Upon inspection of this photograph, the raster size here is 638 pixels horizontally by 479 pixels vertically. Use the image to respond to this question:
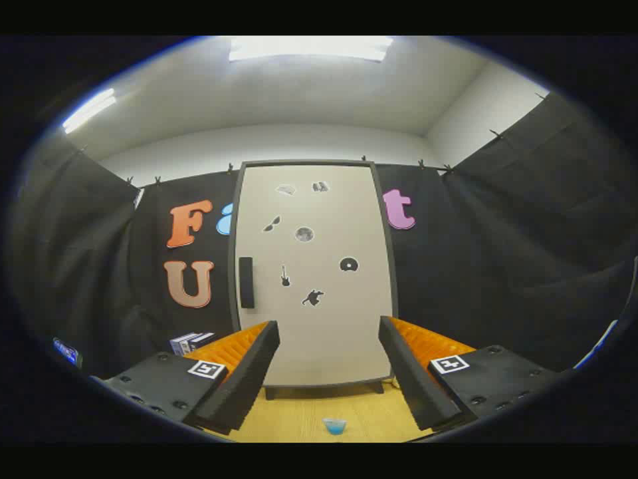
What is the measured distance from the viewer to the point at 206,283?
3.097 ft

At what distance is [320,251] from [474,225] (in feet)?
3.417

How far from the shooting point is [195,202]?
43.79 inches

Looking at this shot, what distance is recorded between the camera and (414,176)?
1229 mm

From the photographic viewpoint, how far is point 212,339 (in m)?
0.646

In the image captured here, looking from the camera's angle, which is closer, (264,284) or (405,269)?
(264,284)

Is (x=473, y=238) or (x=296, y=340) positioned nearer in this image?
(x=296, y=340)

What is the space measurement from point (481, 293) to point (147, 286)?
5.995 feet

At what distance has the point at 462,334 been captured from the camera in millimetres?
894

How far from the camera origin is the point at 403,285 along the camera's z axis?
39.06 inches

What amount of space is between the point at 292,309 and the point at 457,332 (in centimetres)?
102.9

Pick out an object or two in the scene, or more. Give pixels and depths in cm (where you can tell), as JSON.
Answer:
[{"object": "cabinet", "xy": [314, 280], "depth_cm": 42.9}, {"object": "dark vertical handle", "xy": [246, 282], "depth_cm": 40.4}, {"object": "wooden table", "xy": [302, 416]}, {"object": "bright ceiling light", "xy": [310, 48]}]

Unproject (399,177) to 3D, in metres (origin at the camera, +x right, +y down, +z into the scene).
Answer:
(0.487, -0.435, 1.216)

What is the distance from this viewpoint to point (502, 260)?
0.803 meters

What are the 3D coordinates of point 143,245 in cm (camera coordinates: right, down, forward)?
(-105.8, 2.3, 99.2)

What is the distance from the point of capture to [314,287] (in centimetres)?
42.5

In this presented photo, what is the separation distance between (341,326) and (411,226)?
875 mm
